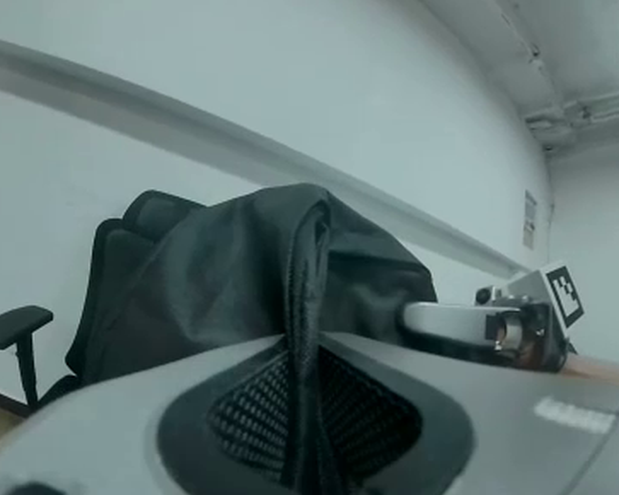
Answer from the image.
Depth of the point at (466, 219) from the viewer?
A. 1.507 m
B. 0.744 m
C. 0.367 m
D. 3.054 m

A.

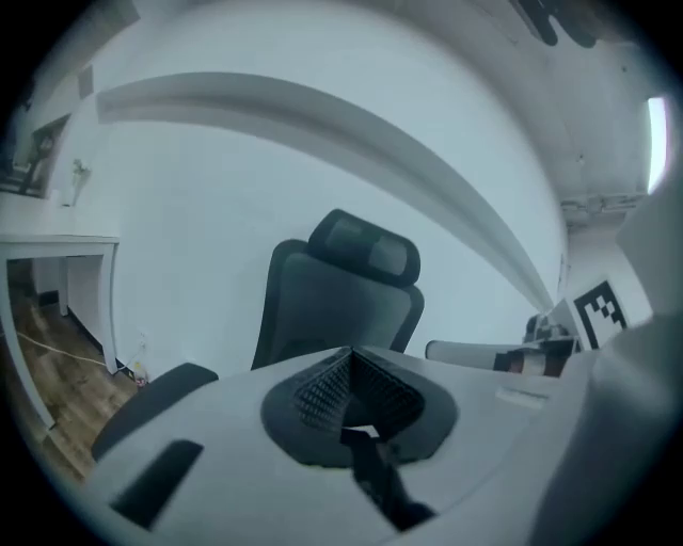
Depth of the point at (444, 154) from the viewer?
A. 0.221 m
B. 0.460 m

B.

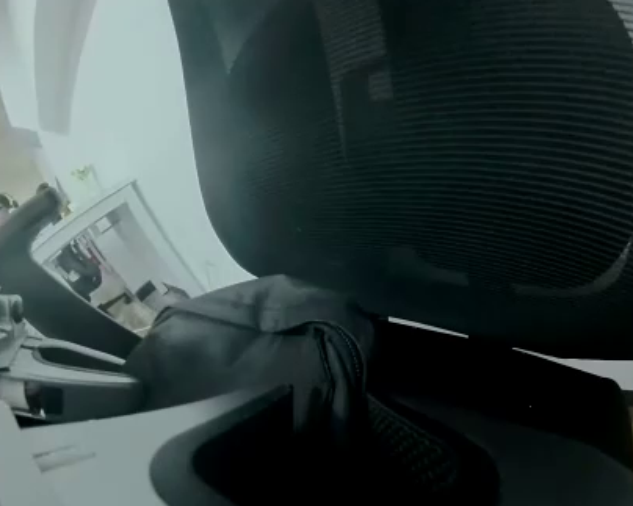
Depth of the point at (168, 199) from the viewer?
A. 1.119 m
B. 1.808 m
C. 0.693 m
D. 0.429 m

C.

